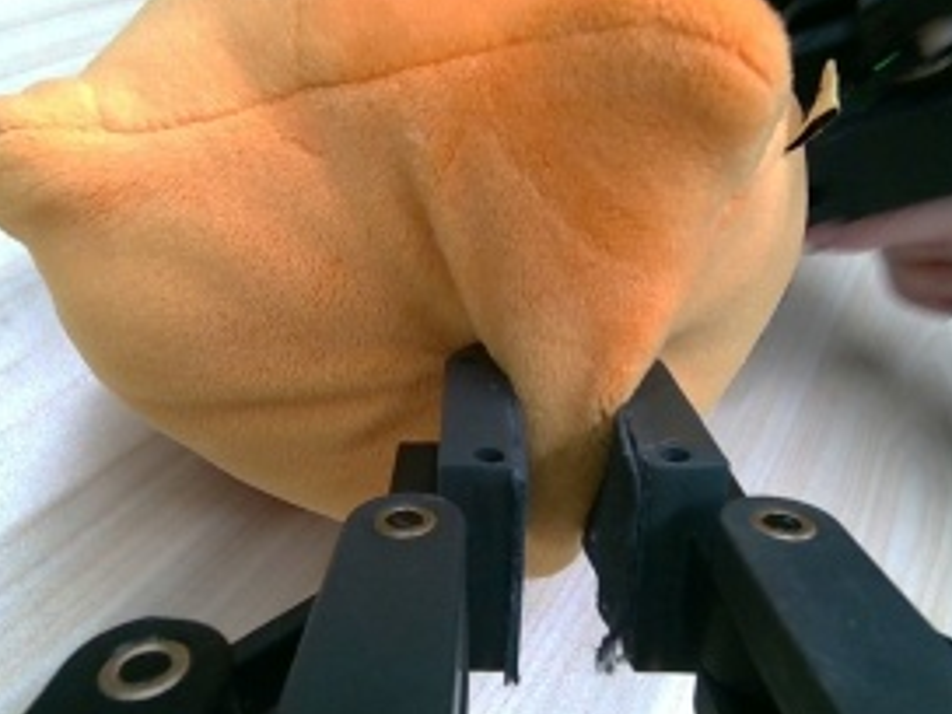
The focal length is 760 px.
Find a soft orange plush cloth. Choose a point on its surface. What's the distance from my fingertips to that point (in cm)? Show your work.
Where the fingertips would meet: at (547, 418), depth ≈ 11.4 cm
Soft orange plush cloth: at (397, 152), depth ≈ 10.4 cm
Forward = object depth - fingertip depth = 10.4 - 11.4 = -1.0 cm
Right of the fingertips ≈ -2.1 cm
Down from the fingertips ≈ -3.7 cm
Total distance = √(forward² + right² + down²) = √((-1.0)² + (-2.1)² + (-3.7)²) = 4.4 cm
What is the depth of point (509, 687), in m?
0.159
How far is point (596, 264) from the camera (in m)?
0.086
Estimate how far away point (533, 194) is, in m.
0.085
